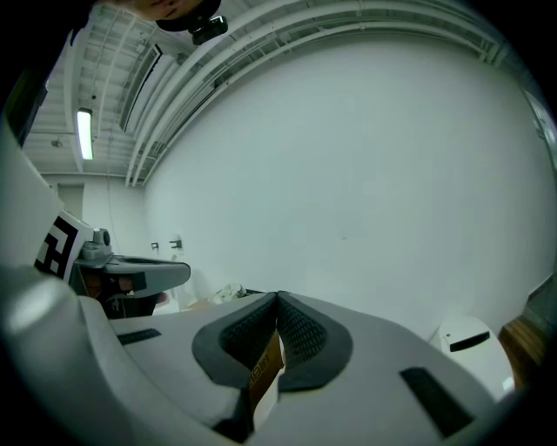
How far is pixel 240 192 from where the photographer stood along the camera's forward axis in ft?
2.988

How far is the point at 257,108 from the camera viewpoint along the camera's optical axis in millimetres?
845

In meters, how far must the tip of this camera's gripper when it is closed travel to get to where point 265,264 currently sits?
0.759

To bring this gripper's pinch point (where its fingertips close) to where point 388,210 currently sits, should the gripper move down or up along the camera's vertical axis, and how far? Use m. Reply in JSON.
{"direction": "up", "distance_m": 0.110}

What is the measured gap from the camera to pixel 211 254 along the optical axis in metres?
1.089

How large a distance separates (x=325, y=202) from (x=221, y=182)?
0.824 metres

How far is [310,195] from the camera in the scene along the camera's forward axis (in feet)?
2.280

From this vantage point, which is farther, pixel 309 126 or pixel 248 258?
pixel 248 258

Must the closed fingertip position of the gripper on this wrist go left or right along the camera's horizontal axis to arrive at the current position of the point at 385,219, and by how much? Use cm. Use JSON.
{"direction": "right", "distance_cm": 51.9}

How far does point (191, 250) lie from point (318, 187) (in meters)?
1.370

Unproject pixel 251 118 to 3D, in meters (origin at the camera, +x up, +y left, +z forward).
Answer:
(0.827, 0.216, 0.871)

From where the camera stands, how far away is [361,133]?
554 millimetres

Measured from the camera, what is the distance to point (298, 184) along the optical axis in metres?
0.723

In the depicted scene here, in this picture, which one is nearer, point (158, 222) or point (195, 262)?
point (195, 262)

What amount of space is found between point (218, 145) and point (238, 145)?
262mm

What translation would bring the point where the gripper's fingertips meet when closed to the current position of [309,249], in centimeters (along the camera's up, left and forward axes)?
(-9.7, -17.7, 59.5)

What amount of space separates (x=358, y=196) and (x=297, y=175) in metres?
0.347

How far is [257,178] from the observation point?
84.6 centimetres

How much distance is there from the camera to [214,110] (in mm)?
1097

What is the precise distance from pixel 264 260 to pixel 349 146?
834 mm

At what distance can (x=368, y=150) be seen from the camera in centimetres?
54.8

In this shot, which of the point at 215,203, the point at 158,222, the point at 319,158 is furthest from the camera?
the point at 158,222

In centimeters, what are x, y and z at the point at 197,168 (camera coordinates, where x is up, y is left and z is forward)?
(56.0, 84.5, 118.8)

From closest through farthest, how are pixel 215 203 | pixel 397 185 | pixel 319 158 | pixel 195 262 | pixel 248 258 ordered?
pixel 397 185 < pixel 319 158 < pixel 248 258 < pixel 215 203 < pixel 195 262

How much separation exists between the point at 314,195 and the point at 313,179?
9.2cm

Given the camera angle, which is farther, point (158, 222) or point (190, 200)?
point (158, 222)

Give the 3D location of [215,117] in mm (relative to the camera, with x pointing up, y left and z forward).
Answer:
(1102, 659, 1082)
